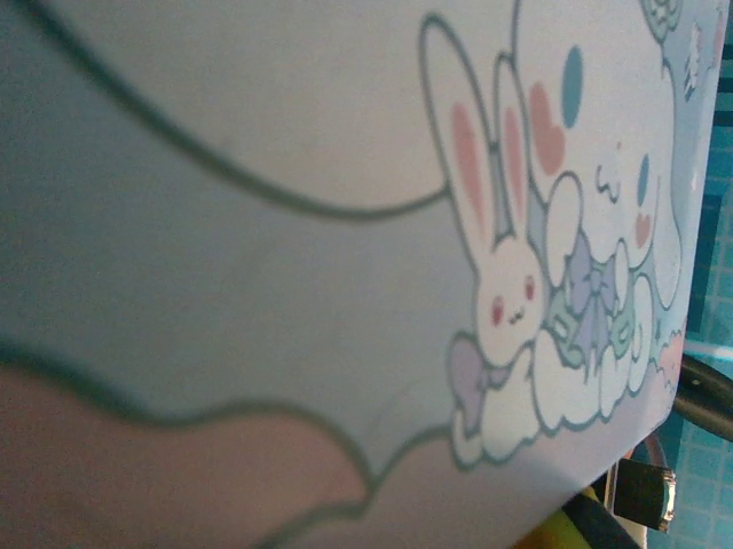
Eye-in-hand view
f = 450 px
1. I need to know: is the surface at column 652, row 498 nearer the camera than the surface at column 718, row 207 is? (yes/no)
Yes
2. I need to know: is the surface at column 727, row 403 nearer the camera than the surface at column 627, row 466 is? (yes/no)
No
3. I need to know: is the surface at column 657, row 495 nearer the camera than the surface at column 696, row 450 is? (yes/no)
Yes
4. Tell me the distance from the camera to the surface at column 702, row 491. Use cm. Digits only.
53.2
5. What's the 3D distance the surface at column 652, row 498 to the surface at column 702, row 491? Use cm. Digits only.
50.2
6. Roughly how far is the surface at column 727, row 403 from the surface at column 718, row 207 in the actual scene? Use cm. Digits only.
25.0
